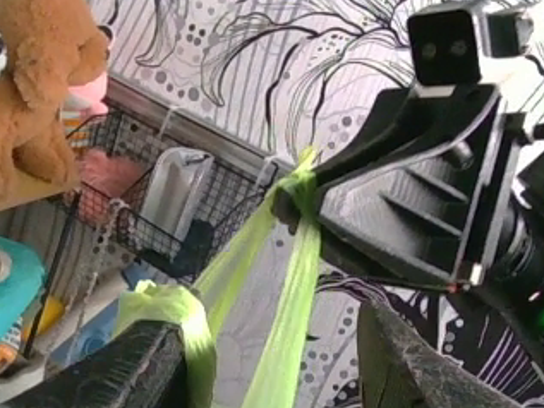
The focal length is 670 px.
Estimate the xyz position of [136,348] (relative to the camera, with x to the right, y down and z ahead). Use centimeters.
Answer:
(-2.2, 2.3, 10.6)

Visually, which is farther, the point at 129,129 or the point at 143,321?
the point at 129,129

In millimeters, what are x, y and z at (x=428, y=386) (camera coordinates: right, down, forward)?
(22, 26, 92)

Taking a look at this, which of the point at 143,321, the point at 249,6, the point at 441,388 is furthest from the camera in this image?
the point at 249,6

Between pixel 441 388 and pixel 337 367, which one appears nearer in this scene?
pixel 441 388

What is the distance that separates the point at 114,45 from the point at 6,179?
14.58 inches

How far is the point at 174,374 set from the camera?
114 mm

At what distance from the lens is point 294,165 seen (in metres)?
0.893

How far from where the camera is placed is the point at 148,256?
2.696 feet

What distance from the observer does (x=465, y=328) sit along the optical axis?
0.843 metres

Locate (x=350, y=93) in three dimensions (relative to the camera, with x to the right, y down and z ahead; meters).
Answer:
(0.099, -0.138, 0.847)

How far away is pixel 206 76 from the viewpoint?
922mm

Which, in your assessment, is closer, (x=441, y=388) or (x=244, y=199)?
(x=441, y=388)

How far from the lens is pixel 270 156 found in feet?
2.907

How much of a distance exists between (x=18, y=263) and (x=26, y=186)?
4.13 inches

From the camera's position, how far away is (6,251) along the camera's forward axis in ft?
2.523

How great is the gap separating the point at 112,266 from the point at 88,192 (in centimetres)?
23.0

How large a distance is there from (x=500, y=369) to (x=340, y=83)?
0.416 m

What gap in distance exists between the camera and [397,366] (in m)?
0.100

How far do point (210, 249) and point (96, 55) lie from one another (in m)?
0.293

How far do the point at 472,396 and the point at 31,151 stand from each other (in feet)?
2.321

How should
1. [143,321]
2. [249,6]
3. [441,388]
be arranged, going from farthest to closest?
[249,6]
[143,321]
[441,388]

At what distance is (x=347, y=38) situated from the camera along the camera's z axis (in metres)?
0.836
